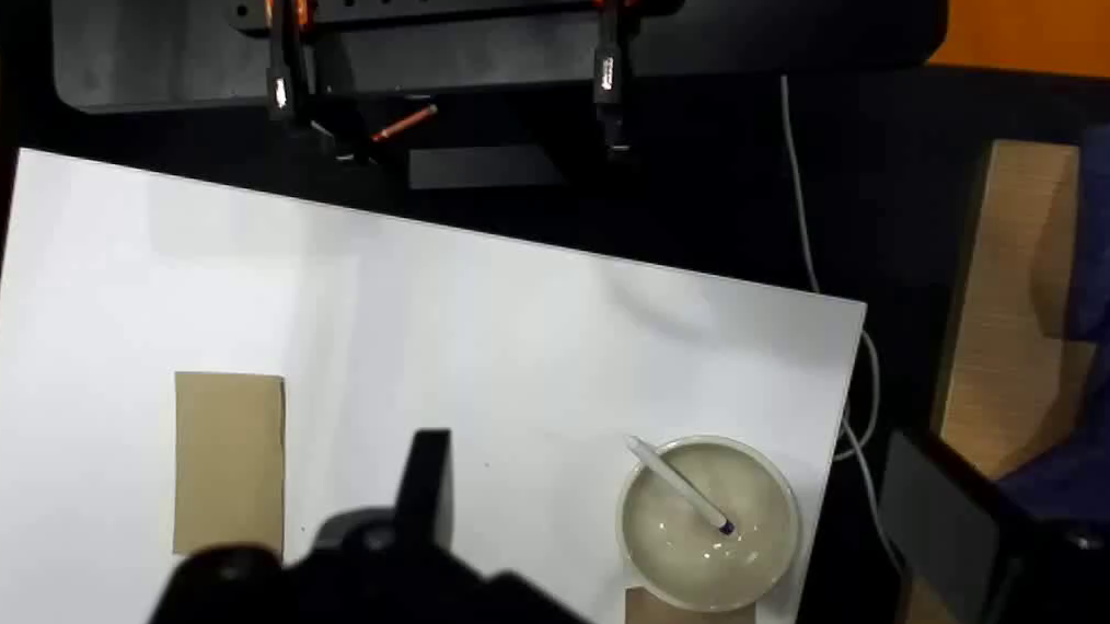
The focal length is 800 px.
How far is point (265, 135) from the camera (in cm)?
145.0
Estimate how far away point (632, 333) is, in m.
0.650
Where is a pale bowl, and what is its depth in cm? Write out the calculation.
Position in the image: (767, 518)
Opposite edges: (620, 524), (800, 524)
Size in the image = 800 − 620 = 180 px
Physical size ≈ 13.4 cm
Distance = focal length × physical size ÷ size in the image = 800 × 13.4 ÷ 180 = 59.6 cm
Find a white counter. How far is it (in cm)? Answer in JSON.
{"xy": [464, 321], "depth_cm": 66.7}
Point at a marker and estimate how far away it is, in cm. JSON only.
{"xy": [680, 485], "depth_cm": 62.0}
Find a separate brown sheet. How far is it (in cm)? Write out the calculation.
Position in the image: (231, 464)
Opposite edges: (175, 463), (285, 464)
Size in the image = √((285 − 175)² + (464 − 463)²) = 110 px
Physical size ≈ 10.1 cm
Distance = focal length × physical size ÷ size in the image = 800 × 10.1 ÷ 110 = 73.5 cm
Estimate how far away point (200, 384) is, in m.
0.700
